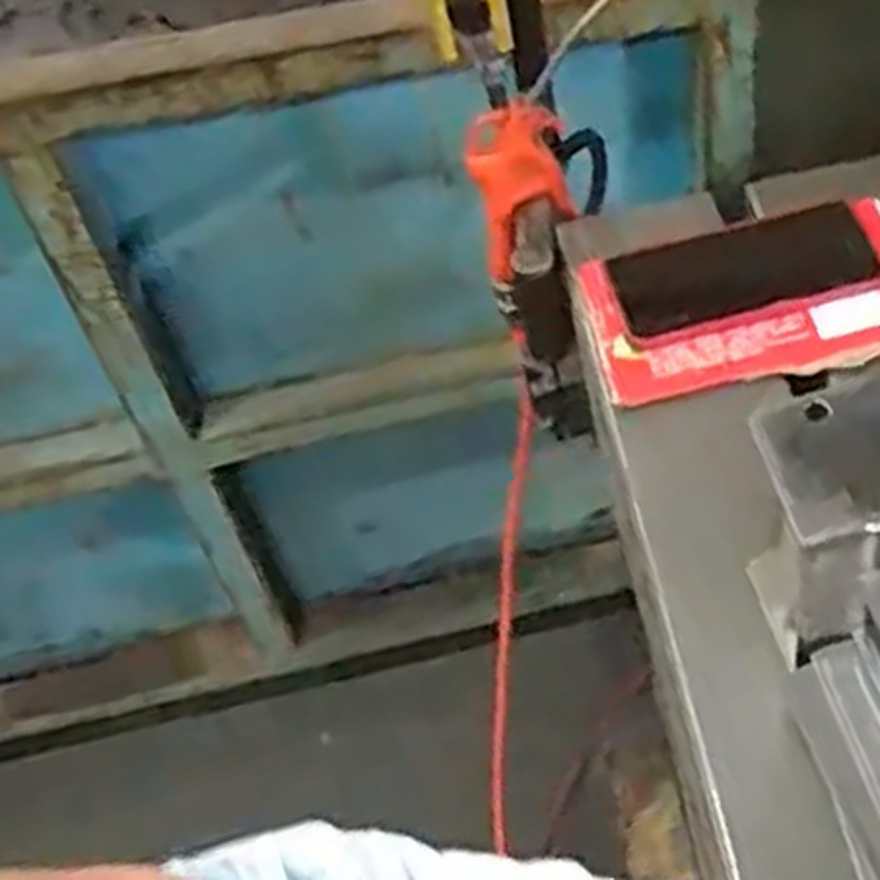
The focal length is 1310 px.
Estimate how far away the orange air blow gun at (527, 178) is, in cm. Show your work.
Endpoints: (476, 115), (513, 284)
Actual size ≈ 11.8 cm
Size in the image = √((513 - 476)² + (284 - 115)²) = 173 px
Depth = focal length × actual size / size in the image = 1310 × 11.8 / 173 = 89.4 cm
